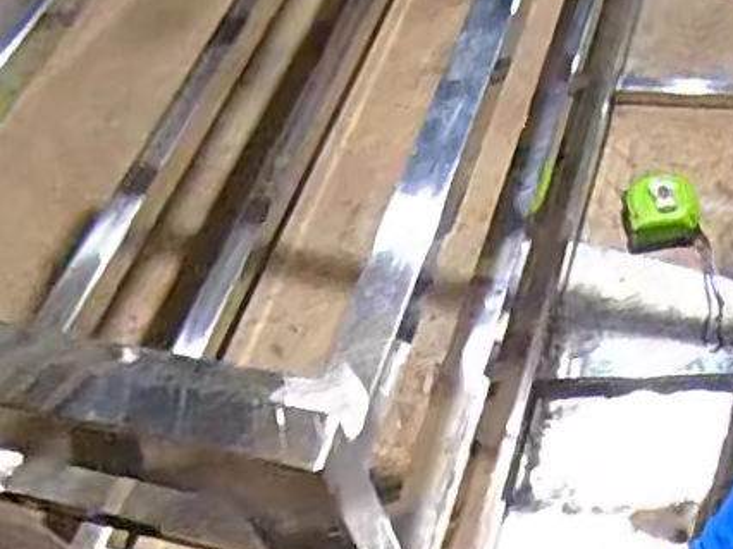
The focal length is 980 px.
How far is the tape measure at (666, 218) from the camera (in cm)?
88.8
